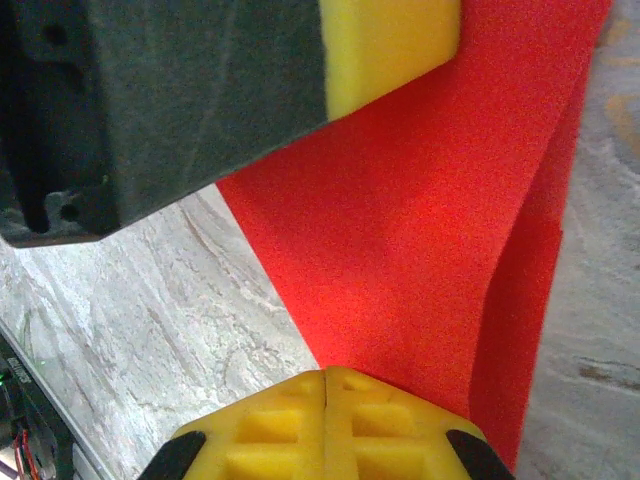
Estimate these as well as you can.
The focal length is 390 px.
When you look at this photo, can you tell me which of the two, the point at [408, 121] or the point at [40, 121], is positioned farther away from the camera that took it? the point at [408, 121]
What's the depth to the point at [524, 229]? roughly 7.6 cm
What's the range from the camera to the point at [612, 396]? roughly 7.3 cm
What is the distance between the camera and the point at [451, 329]? roughly 8.8 cm
Could you check if the point at [597, 78] is closer to the camera than 17 cm? yes
